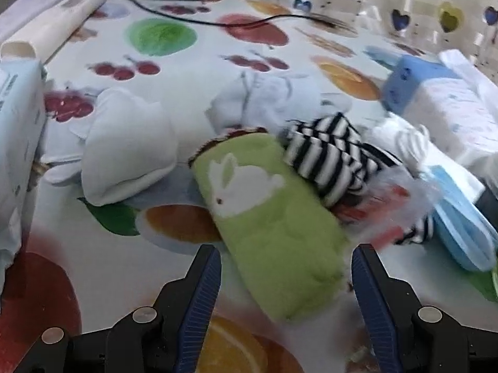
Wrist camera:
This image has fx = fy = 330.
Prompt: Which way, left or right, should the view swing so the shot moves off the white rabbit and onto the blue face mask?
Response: Right

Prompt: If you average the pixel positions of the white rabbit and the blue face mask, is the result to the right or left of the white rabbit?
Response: Right

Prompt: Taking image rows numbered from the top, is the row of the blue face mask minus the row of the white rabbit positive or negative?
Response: Positive

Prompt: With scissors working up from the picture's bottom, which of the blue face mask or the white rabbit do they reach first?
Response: The blue face mask

